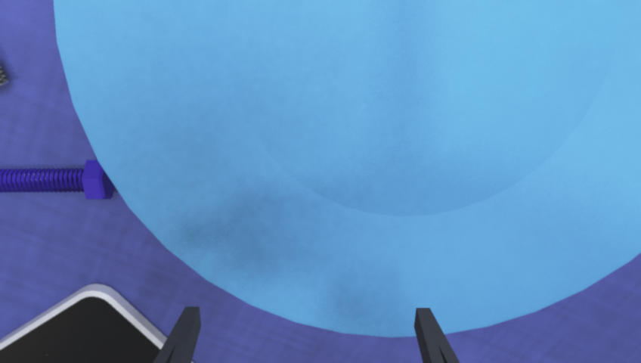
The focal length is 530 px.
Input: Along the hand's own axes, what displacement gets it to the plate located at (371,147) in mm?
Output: right: 26 / up: 18 / forward: 83
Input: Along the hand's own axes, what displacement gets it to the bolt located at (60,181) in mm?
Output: left: 100 / up: 8 / forward: 74
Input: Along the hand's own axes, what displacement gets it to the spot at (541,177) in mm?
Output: right: 98 / up: 4 / forward: 83
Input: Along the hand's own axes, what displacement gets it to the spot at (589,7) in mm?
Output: right: 104 / up: 73 / forward: 82
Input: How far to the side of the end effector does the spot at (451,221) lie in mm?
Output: right: 62
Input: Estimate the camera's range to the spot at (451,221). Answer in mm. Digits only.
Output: 232
